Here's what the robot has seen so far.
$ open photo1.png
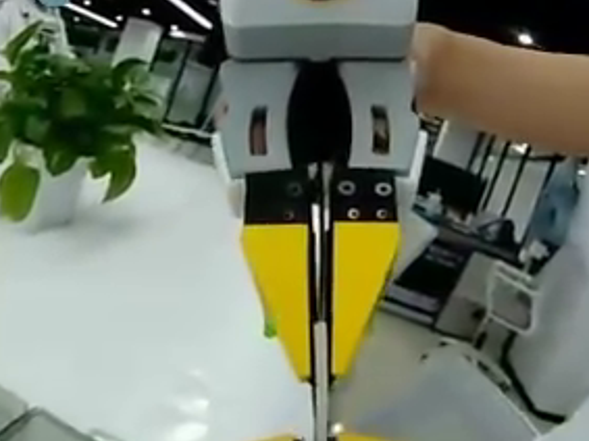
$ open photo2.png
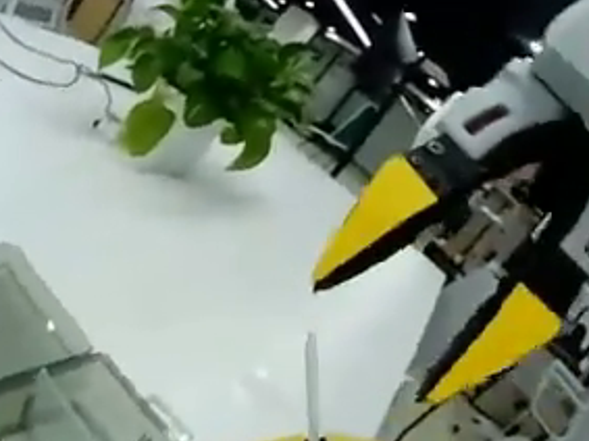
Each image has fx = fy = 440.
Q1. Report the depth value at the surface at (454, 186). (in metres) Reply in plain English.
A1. Roughly 0.138 meters.

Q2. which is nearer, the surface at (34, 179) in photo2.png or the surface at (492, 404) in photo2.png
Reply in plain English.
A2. That's the surface at (34, 179) in photo2.png.

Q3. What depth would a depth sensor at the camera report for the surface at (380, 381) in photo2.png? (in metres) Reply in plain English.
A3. Its depth is about 0.555 meters.

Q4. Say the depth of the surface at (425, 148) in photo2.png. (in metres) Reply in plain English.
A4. Estimated at 0.145 meters.

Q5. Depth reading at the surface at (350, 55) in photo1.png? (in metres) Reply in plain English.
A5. Estimated at 0.172 meters.

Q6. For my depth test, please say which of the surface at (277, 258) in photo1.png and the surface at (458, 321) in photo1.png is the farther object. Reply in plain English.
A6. the surface at (458, 321) in photo1.png

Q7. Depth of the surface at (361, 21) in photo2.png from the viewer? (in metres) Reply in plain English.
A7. The depth is 5.320 meters.

